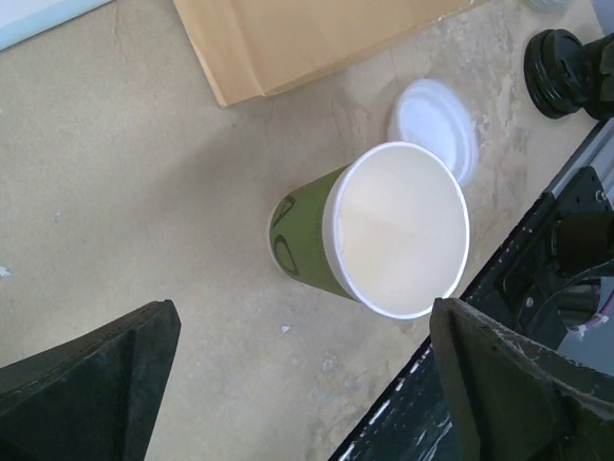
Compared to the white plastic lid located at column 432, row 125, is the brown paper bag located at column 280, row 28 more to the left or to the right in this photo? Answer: Left.
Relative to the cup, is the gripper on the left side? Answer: Yes.
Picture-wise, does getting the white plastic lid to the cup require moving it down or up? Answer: Down.
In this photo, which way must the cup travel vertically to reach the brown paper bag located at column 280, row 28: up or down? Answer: Up.
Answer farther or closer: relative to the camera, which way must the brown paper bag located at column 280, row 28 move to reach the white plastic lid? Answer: Farther.
